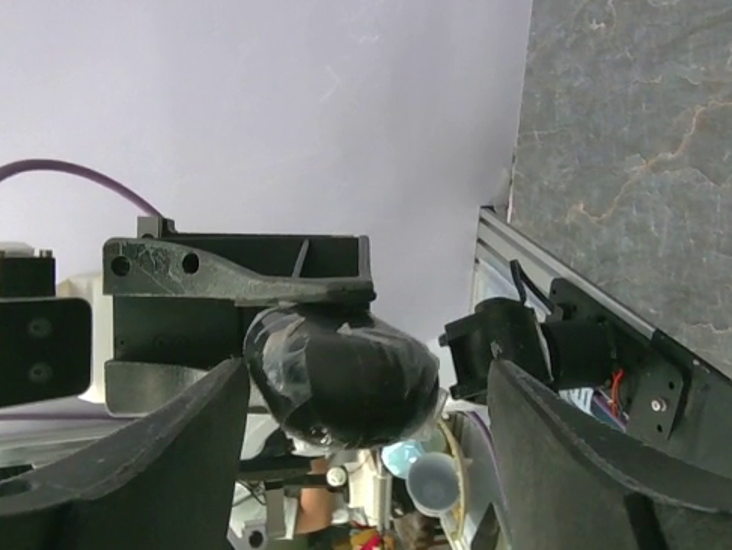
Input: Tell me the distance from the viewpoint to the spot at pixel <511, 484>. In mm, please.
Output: The camera is 114 mm from the spot at pixel <511, 484>.
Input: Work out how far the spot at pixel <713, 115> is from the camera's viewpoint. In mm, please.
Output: That's 403 mm.
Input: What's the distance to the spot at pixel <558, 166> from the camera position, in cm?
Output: The depth is 60.6 cm.
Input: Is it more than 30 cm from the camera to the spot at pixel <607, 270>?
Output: yes
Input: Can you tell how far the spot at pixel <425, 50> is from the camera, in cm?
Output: It's roughly 70.4 cm from the lens.
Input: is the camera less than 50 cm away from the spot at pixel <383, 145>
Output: no
